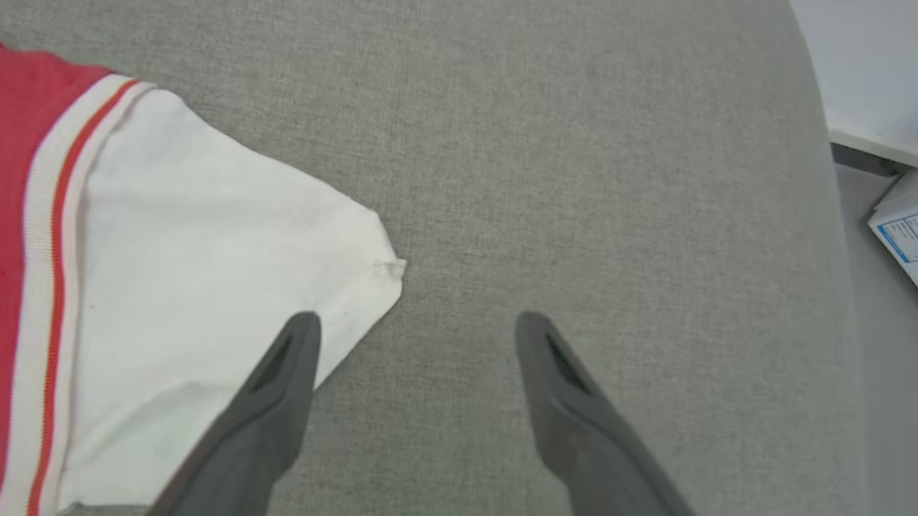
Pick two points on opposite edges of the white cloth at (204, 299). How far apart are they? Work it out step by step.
Actual size: about 13.5 cm
Edge pixels: (85, 503), (284, 164)
Size in the image = sqrt((284 - 85)^2 + (503 - 164)^2) = 393 px
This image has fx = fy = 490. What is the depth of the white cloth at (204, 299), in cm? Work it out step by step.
Depth = focal length * actual size / size in the image = 490 * 13.5 / 393 = 16.8 cm
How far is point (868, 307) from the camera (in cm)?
69.7
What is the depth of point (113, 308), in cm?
16.8
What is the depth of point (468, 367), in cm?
19.5
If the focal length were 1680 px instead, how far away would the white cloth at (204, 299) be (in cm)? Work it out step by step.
Depth = focal length * actual size / size in the image = 1680 * 13.5 / 393 = 57.7 cm
